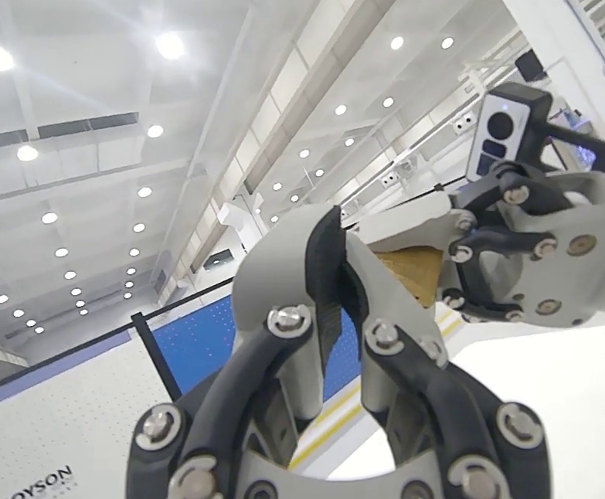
From the camera, how far is pixel (459, 205)? No need to be exact. Tell me briefly.
The range from the camera to pixel (459, 205) is 15 cm.
Pixel (506, 213) is less than 6 cm from camera, true? (yes/no)
No.
Say the depth of pixel (42, 397). No need to be exact. Tell me briefly.
In camera coordinates, pixel (42, 397) has a depth of 187 cm.
I need to know which is nearer the camera, pixel (572, 185) or pixel (354, 417). Tell me briefly.
Looking at pixel (572, 185) and pixel (354, 417), the camera sits closer to pixel (572, 185).
How far does the camera sit from pixel (515, 225)? No need to be exact. Tell me briefly.
Pixel (515, 225) is at a depth of 14 cm.
Is it more than 500 cm from the camera to pixel (151, 365)? (yes/no)
No.
How far would I have to move to get from pixel (42, 397) to pixel (515, 225) in a straight line? No need to be exact. Tell me briefly.
The estimated distance from pixel (515, 225) to pixel (42, 397) is 229 cm.
Please estimate how far pixel (459, 205) lies from pixel (506, 213). No need to be exact. Tell me briefly.
Pixel (506, 213) lies at a distance from pixel (459, 205) of about 2 cm.
